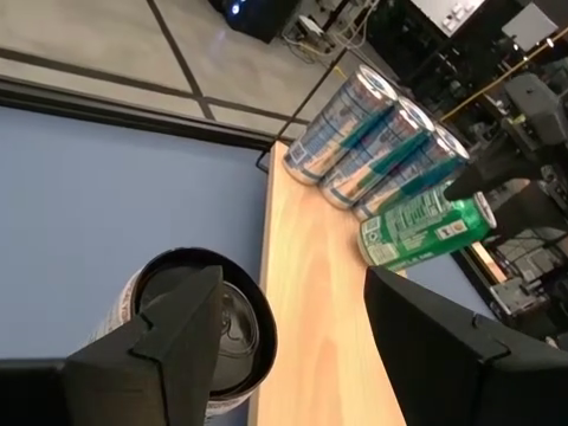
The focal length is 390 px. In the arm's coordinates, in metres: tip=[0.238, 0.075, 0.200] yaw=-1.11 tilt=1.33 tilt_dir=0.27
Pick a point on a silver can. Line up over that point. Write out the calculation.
Silver can: at (246, 326)
Going straight down, the gripper lands at: (228, 338)
Gap right in the image ≈ 0.006 m
Gap up in the image ≈ 0.008 m
Image right, in the arm's axes = (cos(yaw), sin(yaw)) = (cos(-1.11), sin(-1.11)) = (0.445, -0.896)
Image up, in the arm's axes = (-sin(yaw), cos(yaw)) = (0.896, 0.445)
Move = gap right × image right + gap up × image up = 0.006 × (0.445, -0.896) + 0.008 × (0.896, 0.445) = (0.010, -0.002) m
Target = tip + move = (0.238, 0.075) + (0.010, -0.002) = (0.248, 0.073) m
Length of the move = √(0.010² + (-0.002)²) = 0.010 m
Lined up before the move (within 0.02 m)? 0.010 < 0.02, so yes
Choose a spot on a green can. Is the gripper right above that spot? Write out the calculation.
Green can: at (427, 225)
Going straight down, the gripper lands at: (228, 338)
Gap right in the image ≈ 0.206 m
Gap up in the image ≈ 0.209 m
Image right, in the arm's axes = (cos(yaw), sin(yaw)) = (cos(-1.11), sin(-1.11)) = (0.445, -0.896)
Image up, in the arm's axes = (-sin(yaw), cos(yaw)) = (0.896, 0.445)
Move = gap right × image right + gap up × image up = 0.206 × (0.445, -0.896) + 0.209 × (0.896, 0.445) = (0.279, -0.092) m
Target = tip + move = (0.238, 0.075) + (0.279, -0.092) = (0.517, -0.017) m
Length of the move = √(0.279² + (-0.092)²) = 0.294 m
Lined up (within 0.02 m)? 0.294 ≥ 0.02, so no
